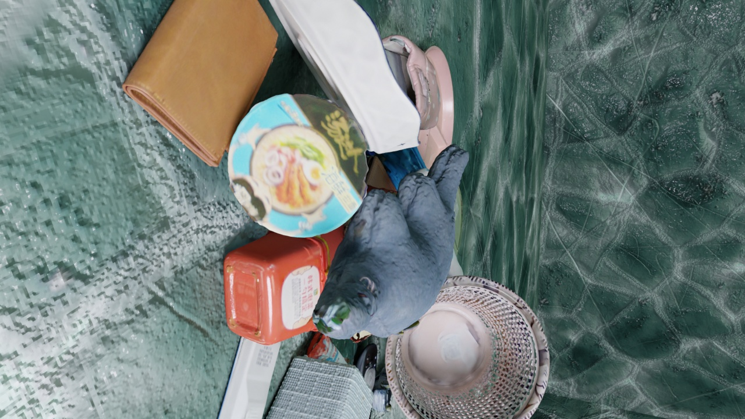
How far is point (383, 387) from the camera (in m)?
0.780
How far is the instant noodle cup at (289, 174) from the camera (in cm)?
46.5
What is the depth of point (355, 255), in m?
0.576
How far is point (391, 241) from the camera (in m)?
0.449
